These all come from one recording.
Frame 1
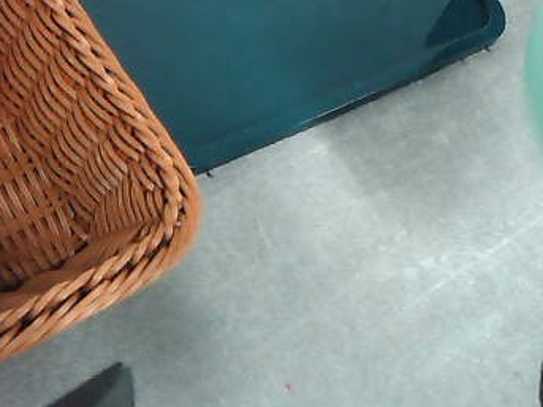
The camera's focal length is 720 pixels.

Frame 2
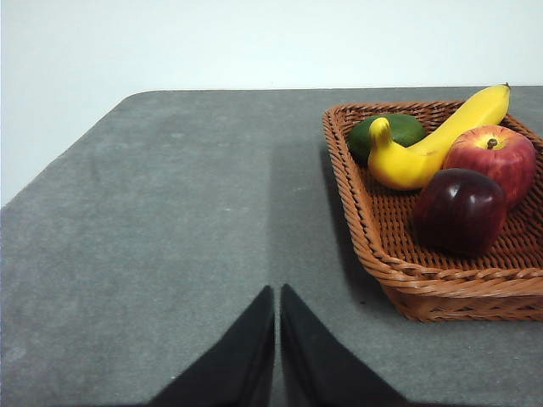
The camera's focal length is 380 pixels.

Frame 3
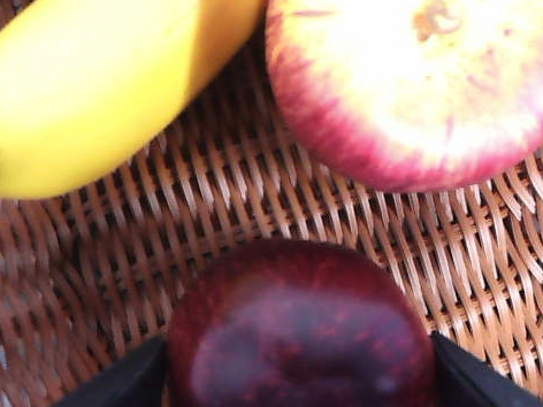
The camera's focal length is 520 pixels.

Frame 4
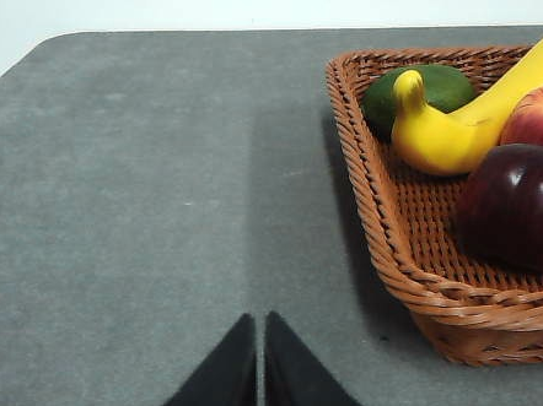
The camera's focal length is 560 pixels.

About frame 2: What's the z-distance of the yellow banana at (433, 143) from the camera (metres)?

0.365 meters, roughly.

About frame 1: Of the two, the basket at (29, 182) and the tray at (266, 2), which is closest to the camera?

the basket

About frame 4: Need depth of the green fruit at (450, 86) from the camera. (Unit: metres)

That's 0.397 meters.

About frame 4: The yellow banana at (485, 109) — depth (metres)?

Around 0.366 meters.

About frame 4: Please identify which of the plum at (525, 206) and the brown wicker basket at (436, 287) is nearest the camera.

the brown wicker basket

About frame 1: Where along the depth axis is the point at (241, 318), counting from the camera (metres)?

The camera is 0.336 meters from the point at (241, 318).

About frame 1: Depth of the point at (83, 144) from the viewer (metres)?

Roughly 0.310 meters from the viewpoint.

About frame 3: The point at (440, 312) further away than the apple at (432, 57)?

Yes.

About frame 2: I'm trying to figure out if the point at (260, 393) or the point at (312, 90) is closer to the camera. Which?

It looks like the point at (260, 393) is nearer.

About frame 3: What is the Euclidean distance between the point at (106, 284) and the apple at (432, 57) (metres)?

That's roughly 0.110 meters.

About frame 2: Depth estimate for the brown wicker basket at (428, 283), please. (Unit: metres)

About 0.208 meters.

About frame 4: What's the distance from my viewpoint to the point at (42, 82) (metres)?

It's roughly 0.570 meters from the lens.

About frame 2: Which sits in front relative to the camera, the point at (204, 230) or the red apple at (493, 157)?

The red apple at (493, 157) sits closer.

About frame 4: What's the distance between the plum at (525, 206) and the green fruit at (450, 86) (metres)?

Straight line: 0.155 meters.

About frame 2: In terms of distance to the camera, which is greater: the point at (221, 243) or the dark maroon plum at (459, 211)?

The point at (221, 243) is the farther one.

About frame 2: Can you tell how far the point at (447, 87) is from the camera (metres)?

0.710 meters.

